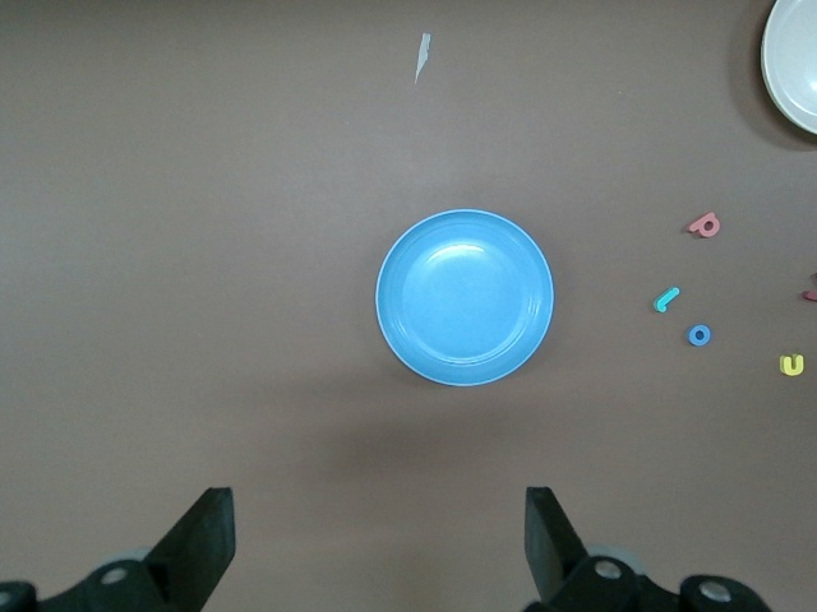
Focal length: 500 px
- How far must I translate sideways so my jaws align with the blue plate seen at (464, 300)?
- My estimate is 7 cm right.
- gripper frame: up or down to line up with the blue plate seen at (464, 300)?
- It's up in the gripper's frame.
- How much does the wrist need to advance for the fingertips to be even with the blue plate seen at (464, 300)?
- Approximately 41 cm.
